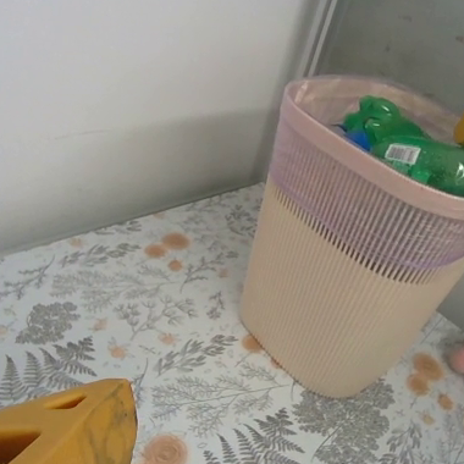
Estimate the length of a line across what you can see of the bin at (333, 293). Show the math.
Actual size ≈ 22.8 cm
Edge pixels: (271, 163), (445, 296)
Size in pixels = √((445 − 271)² + (296 − 163)²) = 219 px
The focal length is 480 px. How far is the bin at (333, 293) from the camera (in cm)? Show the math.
Distance from the camera = focal length × actual size / size in pixels = 480 × 22.8 / 219 = 50.0 cm
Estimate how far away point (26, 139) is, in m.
0.593
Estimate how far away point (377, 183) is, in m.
0.408
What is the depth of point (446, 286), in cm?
49.5
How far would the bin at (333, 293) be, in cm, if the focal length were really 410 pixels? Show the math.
Distance from the camera = focal length × actual size / size in pixels = 410 × 22.8 / 219 = 42.7 cm
